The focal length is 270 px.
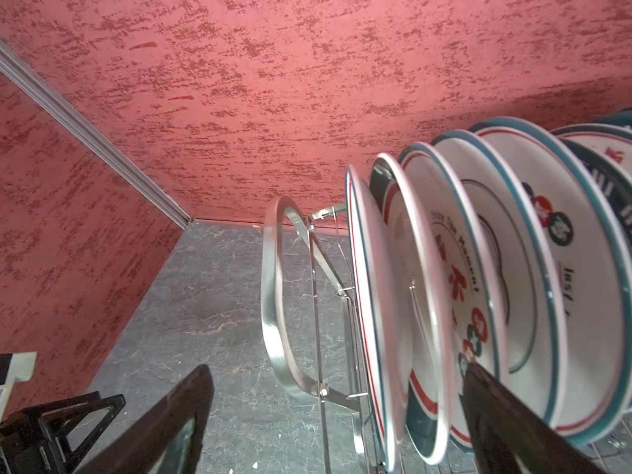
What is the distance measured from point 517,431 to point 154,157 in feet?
2.789

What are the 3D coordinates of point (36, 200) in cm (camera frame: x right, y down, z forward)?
(-62.8, -7.9, 63.9)

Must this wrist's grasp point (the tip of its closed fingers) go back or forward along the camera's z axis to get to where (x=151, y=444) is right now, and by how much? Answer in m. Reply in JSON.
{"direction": "back", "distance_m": 0.026}

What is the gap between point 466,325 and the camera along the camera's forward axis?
176mm

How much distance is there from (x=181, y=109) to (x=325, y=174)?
0.311 metres

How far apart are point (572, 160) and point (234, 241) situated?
31.35 inches

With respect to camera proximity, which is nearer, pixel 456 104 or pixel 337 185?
pixel 456 104

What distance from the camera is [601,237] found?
103 millimetres

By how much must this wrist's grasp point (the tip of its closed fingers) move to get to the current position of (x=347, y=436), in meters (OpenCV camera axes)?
(0.051, 0.280, 0.377)

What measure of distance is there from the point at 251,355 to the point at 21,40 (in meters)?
0.728

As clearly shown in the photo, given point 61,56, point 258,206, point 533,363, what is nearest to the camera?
point 533,363

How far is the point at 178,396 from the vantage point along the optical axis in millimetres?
82

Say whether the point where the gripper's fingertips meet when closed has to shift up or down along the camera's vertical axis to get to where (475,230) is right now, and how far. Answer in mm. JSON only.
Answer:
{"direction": "up", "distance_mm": 52}

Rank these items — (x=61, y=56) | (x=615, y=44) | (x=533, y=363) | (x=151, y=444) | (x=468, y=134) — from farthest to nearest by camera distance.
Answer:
(x=61, y=56) → (x=615, y=44) → (x=468, y=134) → (x=533, y=363) → (x=151, y=444)

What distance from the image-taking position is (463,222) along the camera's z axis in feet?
0.386

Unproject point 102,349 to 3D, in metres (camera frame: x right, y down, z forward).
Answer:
(-0.582, 0.288, 0.775)

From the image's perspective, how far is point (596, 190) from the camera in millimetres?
102

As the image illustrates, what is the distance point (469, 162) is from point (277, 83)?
1.205 ft

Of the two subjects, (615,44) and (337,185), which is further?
(337,185)

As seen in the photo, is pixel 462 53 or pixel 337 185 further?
pixel 337 185

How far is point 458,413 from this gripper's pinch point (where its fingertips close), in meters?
0.082

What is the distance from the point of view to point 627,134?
14.0 cm

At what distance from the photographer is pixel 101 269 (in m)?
0.769

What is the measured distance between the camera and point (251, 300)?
0.687m

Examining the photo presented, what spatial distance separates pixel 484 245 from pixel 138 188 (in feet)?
3.113

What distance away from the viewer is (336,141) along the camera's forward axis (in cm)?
48.7

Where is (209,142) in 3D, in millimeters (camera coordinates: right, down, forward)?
(-234, -198, 604)
